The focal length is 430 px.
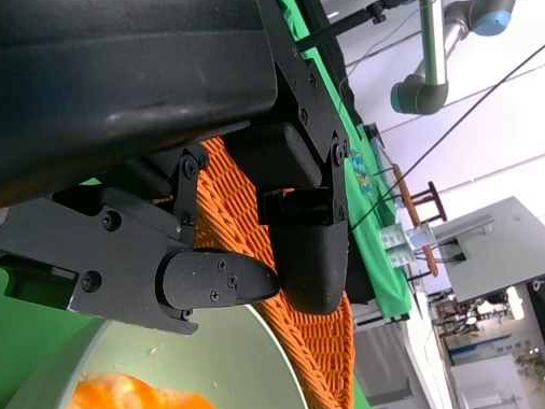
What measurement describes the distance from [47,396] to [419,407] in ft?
4.120

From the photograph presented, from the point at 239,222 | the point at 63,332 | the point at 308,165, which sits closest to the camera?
the point at 308,165

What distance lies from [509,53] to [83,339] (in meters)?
2.057

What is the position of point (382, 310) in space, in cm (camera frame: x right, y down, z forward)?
(27.4, 26.4, 102.3)

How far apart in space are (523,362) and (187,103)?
660.6cm

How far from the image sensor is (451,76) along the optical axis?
1.845m

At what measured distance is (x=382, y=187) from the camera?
55.93 inches

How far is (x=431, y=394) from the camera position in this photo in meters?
1.126

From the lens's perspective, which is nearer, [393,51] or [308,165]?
[308,165]

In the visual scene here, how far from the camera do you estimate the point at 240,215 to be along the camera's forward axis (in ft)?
1.475

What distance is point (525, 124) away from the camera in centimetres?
185.9

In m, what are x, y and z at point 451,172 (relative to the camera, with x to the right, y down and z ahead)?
(0.866, -0.153, 2.003)

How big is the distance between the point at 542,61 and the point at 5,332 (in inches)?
83.25

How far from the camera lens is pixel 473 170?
1.982m

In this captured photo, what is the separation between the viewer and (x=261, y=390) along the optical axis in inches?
10.68

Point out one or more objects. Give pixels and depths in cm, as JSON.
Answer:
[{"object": "bowl", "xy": [257, 407], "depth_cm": 27.5}]

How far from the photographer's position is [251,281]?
0.157 metres

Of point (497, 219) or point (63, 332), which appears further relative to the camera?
point (497, 219)
